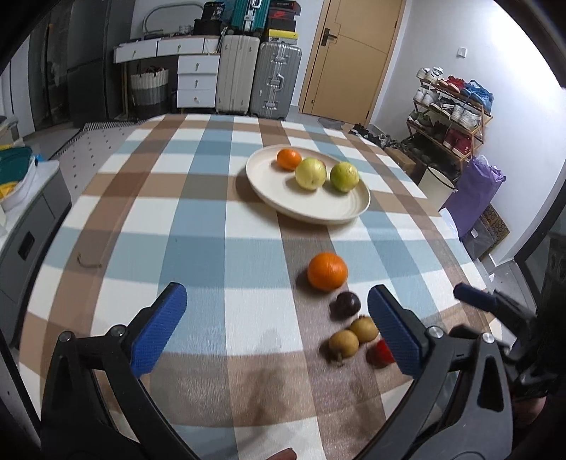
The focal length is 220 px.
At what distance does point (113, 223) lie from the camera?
21.6 centimetres

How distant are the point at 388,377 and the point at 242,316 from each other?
157mm

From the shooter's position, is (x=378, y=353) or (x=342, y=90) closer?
(x=378, y=353)

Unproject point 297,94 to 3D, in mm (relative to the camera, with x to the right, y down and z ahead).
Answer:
(220, -1396, 2097)

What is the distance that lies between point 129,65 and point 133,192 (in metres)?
2.127

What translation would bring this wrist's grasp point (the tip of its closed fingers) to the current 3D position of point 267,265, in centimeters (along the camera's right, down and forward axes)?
(-1.0, 1.2, 9.6)

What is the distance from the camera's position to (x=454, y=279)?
0.850ft

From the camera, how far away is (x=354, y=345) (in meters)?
0.154

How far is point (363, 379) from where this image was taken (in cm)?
14.9

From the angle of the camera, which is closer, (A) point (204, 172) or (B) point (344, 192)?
(A) point (204, 172)

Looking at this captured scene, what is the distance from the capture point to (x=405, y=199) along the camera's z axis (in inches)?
15.86

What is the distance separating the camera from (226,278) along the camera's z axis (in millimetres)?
206

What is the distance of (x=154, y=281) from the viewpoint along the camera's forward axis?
0.601ft

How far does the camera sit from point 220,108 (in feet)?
5.456

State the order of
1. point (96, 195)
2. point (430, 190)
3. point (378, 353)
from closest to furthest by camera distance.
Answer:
point (378, 353), point (96, 195), point (430, 190)

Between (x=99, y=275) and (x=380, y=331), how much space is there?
0.814ft

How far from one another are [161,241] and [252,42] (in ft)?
5.823

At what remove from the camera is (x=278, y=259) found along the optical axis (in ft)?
0.770

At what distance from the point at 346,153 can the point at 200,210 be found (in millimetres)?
388

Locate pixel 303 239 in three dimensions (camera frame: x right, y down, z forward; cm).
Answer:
(3.2, 2.2, 26.4)

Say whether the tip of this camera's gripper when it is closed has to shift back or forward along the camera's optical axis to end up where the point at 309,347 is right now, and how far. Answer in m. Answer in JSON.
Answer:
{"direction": "forward", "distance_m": 0.038}

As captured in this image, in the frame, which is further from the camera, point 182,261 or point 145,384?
point 182,261

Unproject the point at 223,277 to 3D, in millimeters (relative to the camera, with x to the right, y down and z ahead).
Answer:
(-53, 55, 205)

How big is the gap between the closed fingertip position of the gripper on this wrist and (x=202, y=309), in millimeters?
93

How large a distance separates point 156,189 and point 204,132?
22.3cm

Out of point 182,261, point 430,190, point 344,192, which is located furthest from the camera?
point 430,190

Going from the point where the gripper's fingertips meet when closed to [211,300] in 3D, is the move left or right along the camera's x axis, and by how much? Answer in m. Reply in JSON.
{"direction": "left", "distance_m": 0.061}
